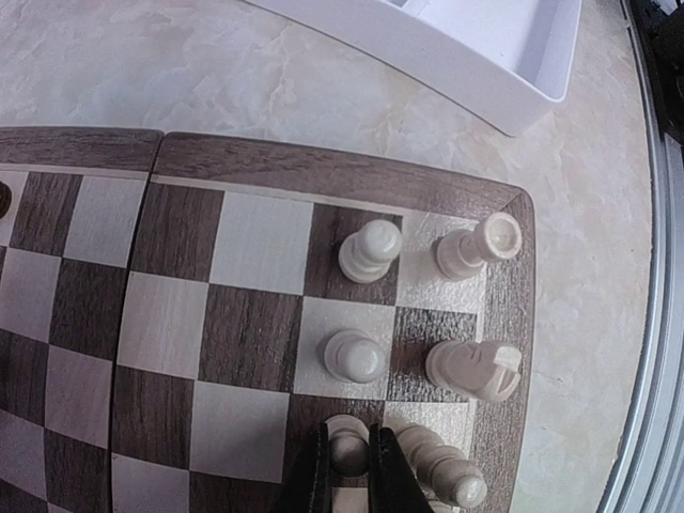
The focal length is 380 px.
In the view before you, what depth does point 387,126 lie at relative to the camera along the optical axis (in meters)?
0.161

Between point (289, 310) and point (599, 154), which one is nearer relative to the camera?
point (289, 310)

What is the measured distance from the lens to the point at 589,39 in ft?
0.674

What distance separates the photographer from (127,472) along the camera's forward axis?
0.315 feet

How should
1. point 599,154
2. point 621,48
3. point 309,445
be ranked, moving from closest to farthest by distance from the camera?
point 309,445 < point 599,154 < point 621,48

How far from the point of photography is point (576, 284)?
0.526 ft

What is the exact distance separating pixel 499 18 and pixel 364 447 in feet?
0.785

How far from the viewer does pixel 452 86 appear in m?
0.160

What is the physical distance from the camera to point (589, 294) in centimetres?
16.0

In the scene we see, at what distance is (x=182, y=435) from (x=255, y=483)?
0.091 ft

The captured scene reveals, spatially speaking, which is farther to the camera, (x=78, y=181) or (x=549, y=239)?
(x=549, y=239)

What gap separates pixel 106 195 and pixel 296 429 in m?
0.101

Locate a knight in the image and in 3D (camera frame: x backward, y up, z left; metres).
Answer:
(476,371), at (-0.089, -0.029, -0.034)

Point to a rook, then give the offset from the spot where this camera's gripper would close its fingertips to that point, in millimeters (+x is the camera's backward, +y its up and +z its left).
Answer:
(478, 243), offset (-6, 55, -36)

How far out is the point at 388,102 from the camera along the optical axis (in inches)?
6.47

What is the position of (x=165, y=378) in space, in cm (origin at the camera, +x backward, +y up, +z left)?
(-10.5, -3.8, 5.6)

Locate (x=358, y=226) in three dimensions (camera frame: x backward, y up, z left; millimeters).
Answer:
(-123, 10, -5)

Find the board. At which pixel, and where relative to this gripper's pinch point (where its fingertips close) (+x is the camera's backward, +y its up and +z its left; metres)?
(321, 171), offset (-0.031, 0.080, 0.009)

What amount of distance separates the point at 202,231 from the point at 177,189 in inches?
0.69

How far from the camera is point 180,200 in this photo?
0.381ft

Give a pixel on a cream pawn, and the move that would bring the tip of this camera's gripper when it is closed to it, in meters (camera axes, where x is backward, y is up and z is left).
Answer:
(350, 454), offset (0.010, 0.002, 0.000)
